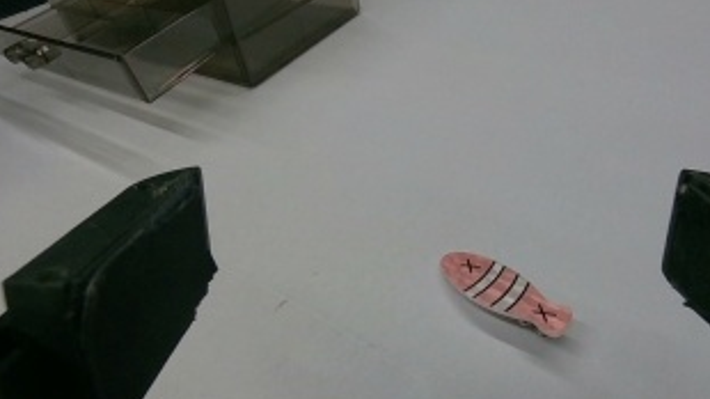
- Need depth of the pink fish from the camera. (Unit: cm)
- 18.4 cm
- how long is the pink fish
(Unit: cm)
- 5.3 cm
